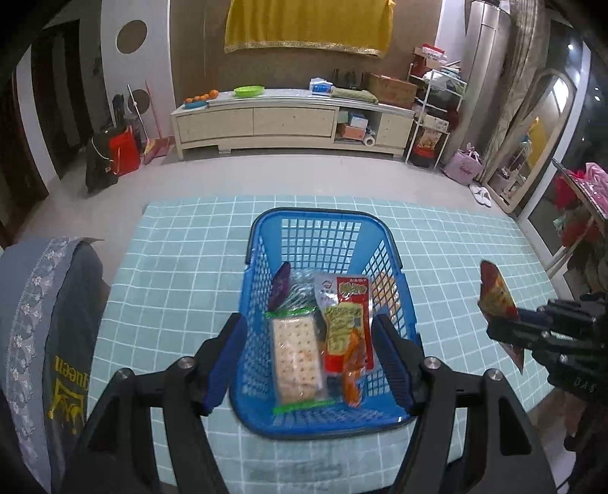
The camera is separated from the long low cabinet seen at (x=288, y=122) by 132 centimetres.
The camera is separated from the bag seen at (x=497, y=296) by 11 centimetres.
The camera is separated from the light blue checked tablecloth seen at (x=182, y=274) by 38 centimetres.
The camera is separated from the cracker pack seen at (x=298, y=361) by 25 centimetres.
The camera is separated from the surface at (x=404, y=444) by 23 centimetres.
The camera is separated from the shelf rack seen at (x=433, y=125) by 130 centimetres.
